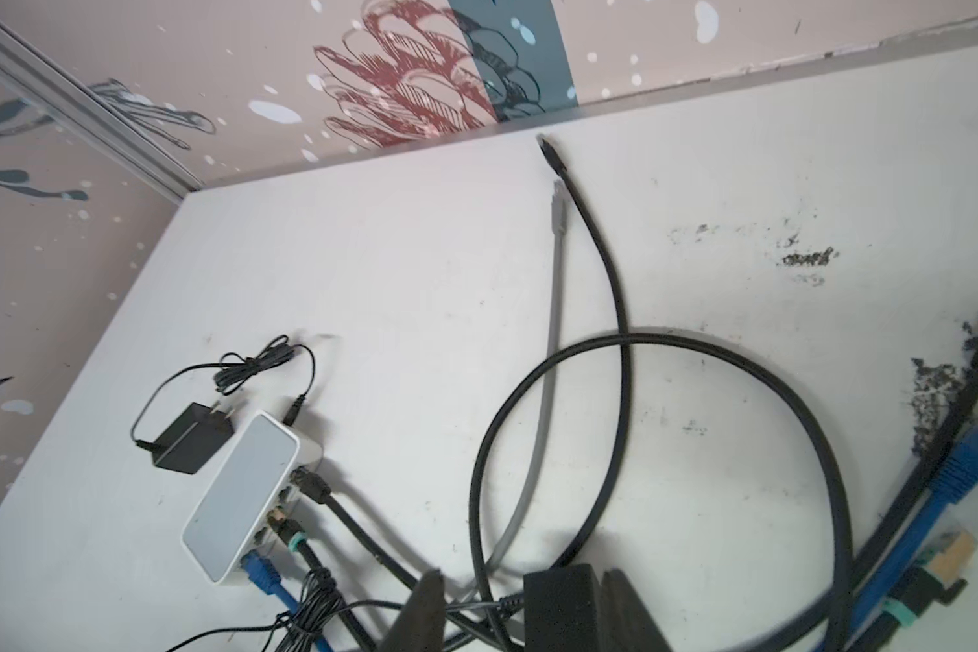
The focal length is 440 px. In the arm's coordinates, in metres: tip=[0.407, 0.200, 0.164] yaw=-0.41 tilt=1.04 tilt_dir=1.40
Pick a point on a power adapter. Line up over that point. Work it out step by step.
Power adapter: at (558, 632)
Going straight down, the gripper lands at: (631, 602)
Error right in the image ≈ -0.028 m
Error up in the image ≈ -0.011 m
Image right, in the arm's axes = (cos(yaw), sin(yaw)) = (cos(-0.41), sin(-0.41)) = (0.917, -0.399)
Image up, in the arm's axes = (-sin(yaw), cos(yaw)) = (0.399, 0.917)
Move = error right · image right + error up · image up = -0.028 · (0.917, -0.399) + (-0.011) · (0.399, 0.917) = (-0.030, 0.001) m
New position = tip + move = (0.407, 0.200) + (-0.030, 0.001) = (0.377, 0.201) m
Distance to move = √((-0.030)² + 0.001²) = 0.030 m
Lined up before the move (within 0.02 m)? 0.030 ≥ 0.02, so no
